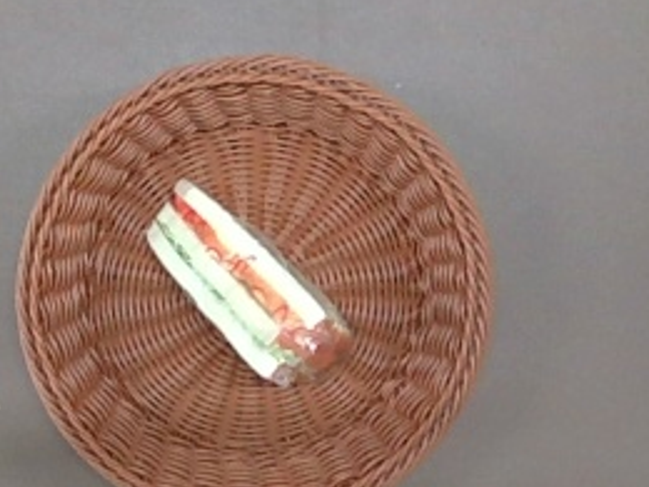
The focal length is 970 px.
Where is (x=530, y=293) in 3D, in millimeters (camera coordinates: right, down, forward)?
(133, 34, 644)

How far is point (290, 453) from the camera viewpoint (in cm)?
60.5

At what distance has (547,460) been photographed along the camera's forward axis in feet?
2.13

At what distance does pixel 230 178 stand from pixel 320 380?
0.458 ft

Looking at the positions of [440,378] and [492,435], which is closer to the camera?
[440,378]

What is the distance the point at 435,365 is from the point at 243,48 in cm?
23.0

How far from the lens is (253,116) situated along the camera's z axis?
591 mm

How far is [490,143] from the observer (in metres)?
0.64

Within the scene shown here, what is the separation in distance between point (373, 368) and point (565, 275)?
142 mm

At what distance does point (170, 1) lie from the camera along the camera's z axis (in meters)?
0.61

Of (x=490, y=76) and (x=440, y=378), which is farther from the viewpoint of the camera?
(x=490, y=76)

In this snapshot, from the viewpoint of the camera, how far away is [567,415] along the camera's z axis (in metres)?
0.65

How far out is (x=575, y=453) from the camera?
0.65 m

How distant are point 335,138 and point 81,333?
19.5 centimetres

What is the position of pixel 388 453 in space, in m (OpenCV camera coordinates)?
(0.038, 0.128, 0.585)

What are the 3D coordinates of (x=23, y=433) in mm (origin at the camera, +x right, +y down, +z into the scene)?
(-197, 124, 612)

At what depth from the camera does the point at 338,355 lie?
577 mm

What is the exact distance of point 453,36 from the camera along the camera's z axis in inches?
24.81

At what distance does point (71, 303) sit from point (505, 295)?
27.8 cm

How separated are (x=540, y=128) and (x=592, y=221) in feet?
0.23
